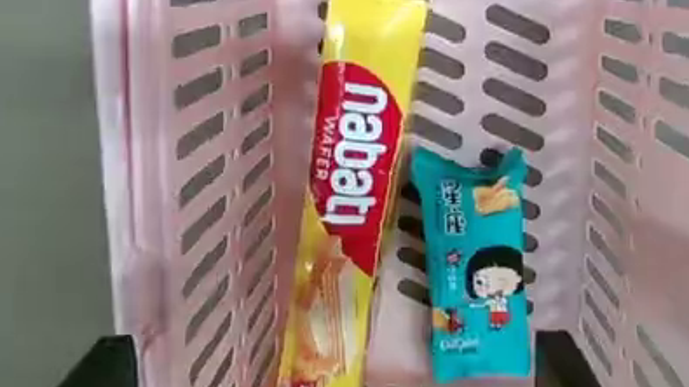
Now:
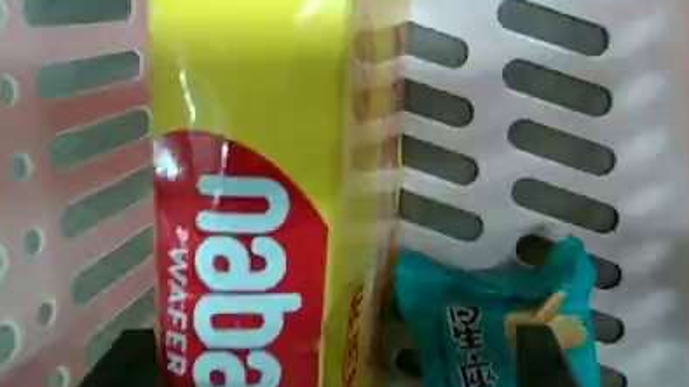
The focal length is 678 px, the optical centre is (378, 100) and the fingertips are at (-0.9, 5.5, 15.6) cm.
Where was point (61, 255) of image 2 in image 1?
[240, 123]
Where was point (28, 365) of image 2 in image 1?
[227, 179]
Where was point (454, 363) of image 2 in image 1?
[443, 212]
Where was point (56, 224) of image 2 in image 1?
[240, 104]
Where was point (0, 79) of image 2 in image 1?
[227, 25]
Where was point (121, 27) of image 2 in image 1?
out of view
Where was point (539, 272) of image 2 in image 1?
[495, 169]
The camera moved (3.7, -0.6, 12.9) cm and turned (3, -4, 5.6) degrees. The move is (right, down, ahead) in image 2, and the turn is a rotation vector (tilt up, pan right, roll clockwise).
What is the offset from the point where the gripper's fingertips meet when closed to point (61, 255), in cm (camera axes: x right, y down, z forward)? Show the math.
Match in image 1: (240, 123)
Lens distortion: small
Without the rotation = (240, 123) rotated by (-3, 4, -5.6) degrees = (293, 169)
Disparity in x = 293 − 61 = 232 px
Pixels from centre = 293 − 378 = -85 px
Depth = (focal length × move right − pixels from centre × move ahead) ÷ disparity = (678 × 3.7 − (-85) × 12.9) ÷ 232 = (2508.6 − (-1096.5)) ÷ 232 = 3605.1 ÷ 232 = 15.5 cm
Right of the camera = (x − centre x) × depth ÷ focal length = (61 − 378) × 15.5 ÷ 678 = -7.2 cm
Down from the camera = (y − centre y) × depth ÷ focal length = (255 − 100) × 15.5 ÷ 678 = 3.5 cm
Offset = (right, down, depth) − fingertips = (-7.2, 3.5, 15.5) − (-0.9, 5.5, 15.6) = (-6.3, -2.0, -0.1) cm
Would the fingertips close on that exact spot? no
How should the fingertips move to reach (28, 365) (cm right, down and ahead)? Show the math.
Match in image 1: (227, 179)
Lens distortion: small
Without the rotation = (227, 179) rotated by (-3, 4, -5.6) degrees = (285, 226)
Disparity in x = 285 − 28 = 257 px
Pixels from centre = 285 − 378 = -93 px
Depth = (focal length × move right − pixels from centre × move ahead) ÷ disparity = (678 × 3.7 − (-93) × 12.9) ÷ 257 = (2508.6 − (-1199.7)) ÷ 257 = 3708.3 ÷ 257 = 14.4 cm
Right of the camera = (x − centre x) × depth ÷ focal length = (28 − 378) × 14.4 ÷ 678 = -7.4 cm
Down from the camera = (y − centre y) × depth ÷ focal length = (365 − 100) × 14.4 ÷ 678 = 5.6 cm
Offset = (right, down, depth) − fingertips = (-7.4, 5.6, 14.4) − (-0.9, 5.5, 15.6) = (-6.5, 0.1, -1.2) cm
Would the fingertips close on that exact spot? no
